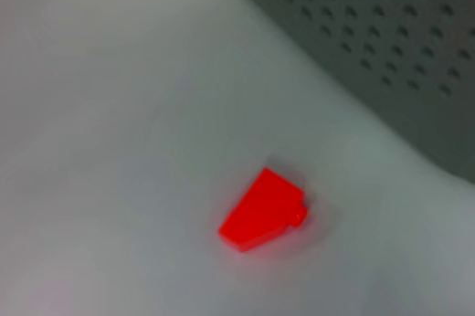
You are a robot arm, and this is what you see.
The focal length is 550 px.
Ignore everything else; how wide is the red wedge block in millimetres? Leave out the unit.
34
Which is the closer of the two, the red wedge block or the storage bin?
storage bin
